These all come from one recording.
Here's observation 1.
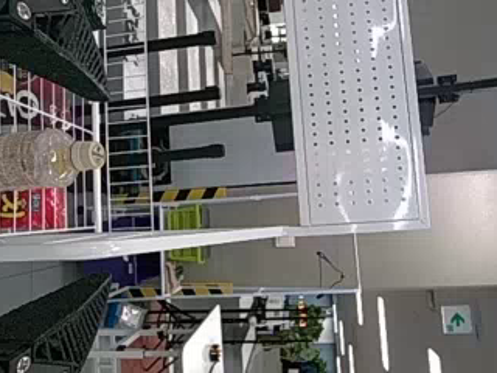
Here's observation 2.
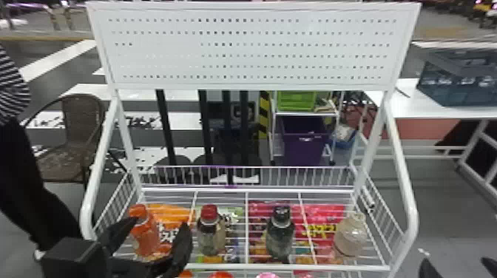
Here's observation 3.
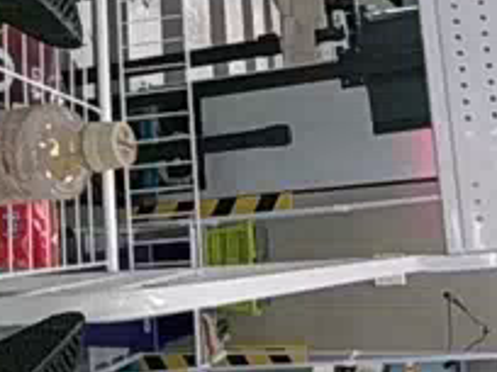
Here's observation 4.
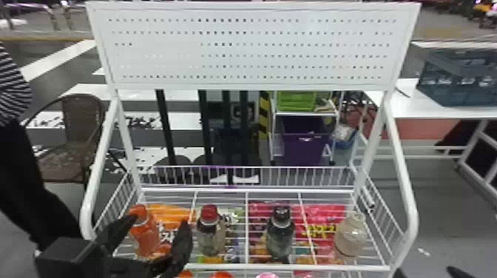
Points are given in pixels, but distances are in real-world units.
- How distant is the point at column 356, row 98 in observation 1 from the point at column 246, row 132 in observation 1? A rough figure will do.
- About 6 ft
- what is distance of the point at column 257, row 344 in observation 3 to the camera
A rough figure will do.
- About 7 ft
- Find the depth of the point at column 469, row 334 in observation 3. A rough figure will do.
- About 6 ft
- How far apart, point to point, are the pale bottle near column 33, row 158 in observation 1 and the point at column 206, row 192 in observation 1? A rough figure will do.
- About 6 ft
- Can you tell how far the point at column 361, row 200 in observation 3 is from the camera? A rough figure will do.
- About 7 ft
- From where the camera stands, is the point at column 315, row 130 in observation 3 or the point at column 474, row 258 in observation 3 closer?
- The point at column 474, row 258 in observation 3
